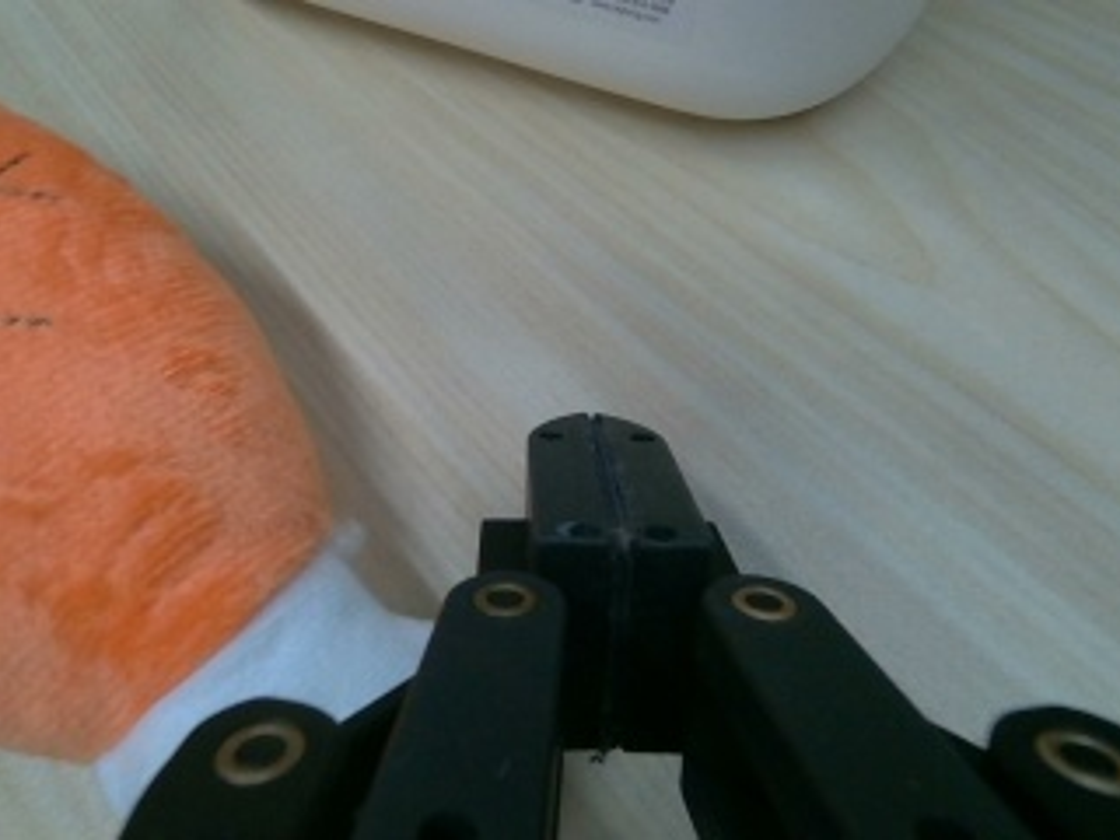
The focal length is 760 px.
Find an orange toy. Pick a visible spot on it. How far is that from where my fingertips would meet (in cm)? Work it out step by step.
Where the fingertips would meet: at (572, 478), depth ≈ 11.2 cm
Orange toy: at (54, 512), depth ≈ 8.6 cm
Forward = object depth - fingertip depth = 8.6 - 11.2 = -2.6 cm
Right of the fingertips ≈ -6.1 cm
Down from the fingertips ≈ 0.2 cm
Straight-line distance = √(forward² + right² + down²) = √((-2.6)² + (-6.1)² + 0.2²) = 6.6 cm
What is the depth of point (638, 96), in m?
0.15
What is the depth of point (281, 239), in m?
0.15
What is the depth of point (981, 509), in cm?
12.0
